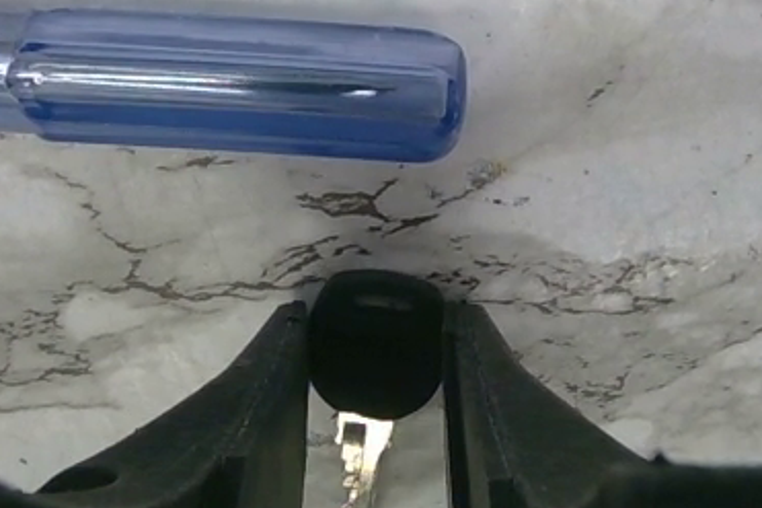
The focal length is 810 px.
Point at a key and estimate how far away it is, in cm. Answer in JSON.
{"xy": [374, 363], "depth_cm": 14.8}
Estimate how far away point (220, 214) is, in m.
0.146
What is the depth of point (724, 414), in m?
0.159
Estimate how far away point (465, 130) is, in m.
0.142
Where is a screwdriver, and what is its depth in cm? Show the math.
Position in the image: (150, 81)
Opposite edges: (110, 143), (116, 9)
Size in pixels = √((116 - 110)² + (143 - 9)²) = 134 px
Actual size ≈ 2.1 cm
Depth = focal length × actual size / size in pixels = 810 × 2.1 / 134 = 12.7 cm
